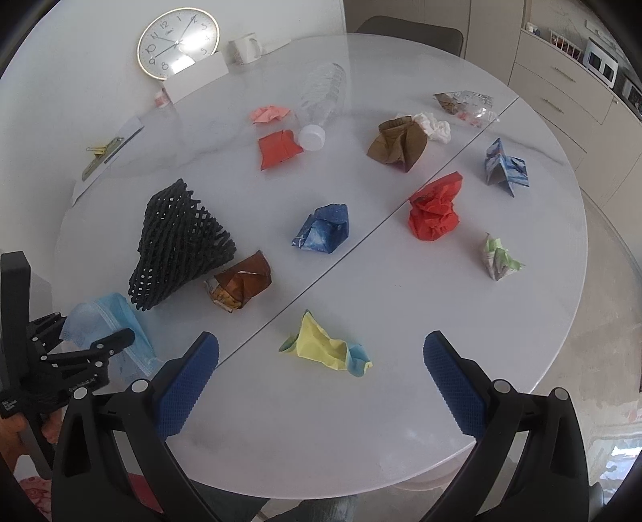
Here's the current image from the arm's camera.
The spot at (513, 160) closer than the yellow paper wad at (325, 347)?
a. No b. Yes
a
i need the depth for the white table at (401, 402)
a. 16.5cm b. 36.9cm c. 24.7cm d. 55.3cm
a
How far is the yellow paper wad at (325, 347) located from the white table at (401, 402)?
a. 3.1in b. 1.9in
a
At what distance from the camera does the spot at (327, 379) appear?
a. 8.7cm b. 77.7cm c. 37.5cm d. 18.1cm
d
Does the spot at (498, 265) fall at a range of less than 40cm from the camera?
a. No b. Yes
b
